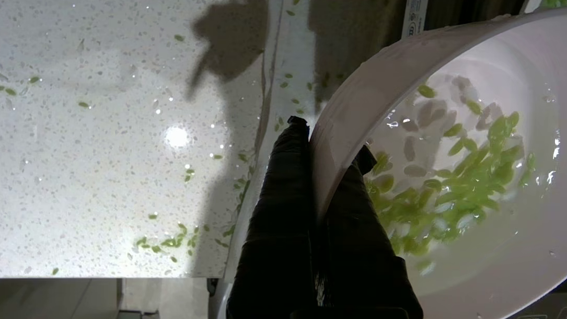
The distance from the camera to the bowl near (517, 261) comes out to 16.4 cm.
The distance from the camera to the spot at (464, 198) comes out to 16.6 cm.
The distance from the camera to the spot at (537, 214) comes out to 16.2 cm.
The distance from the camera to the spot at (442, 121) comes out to 15.4 cm.
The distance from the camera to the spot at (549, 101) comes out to 14.6 cm.
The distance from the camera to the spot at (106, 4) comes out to 30.7 cm.
